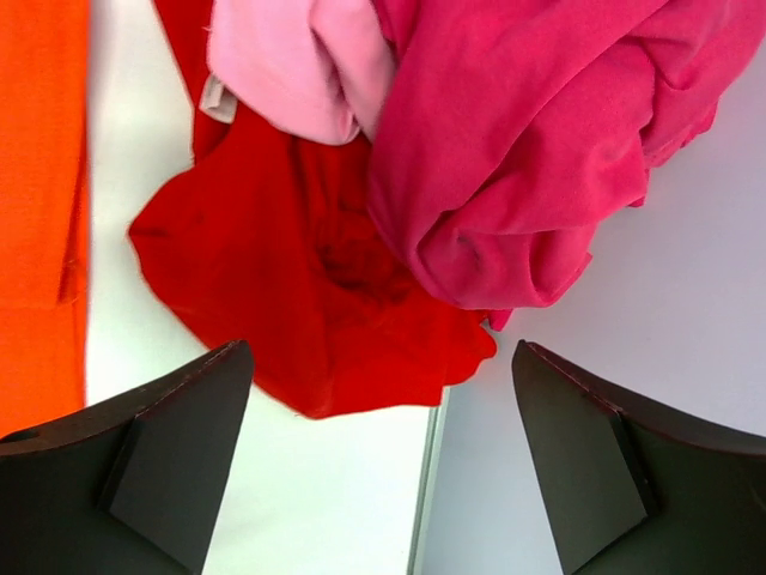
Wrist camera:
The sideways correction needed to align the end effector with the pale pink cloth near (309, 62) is 3.0 centimeters left.
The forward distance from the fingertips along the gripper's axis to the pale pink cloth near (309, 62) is 11.4 centimeters.
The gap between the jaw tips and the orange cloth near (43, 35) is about 20.1 centimeters.
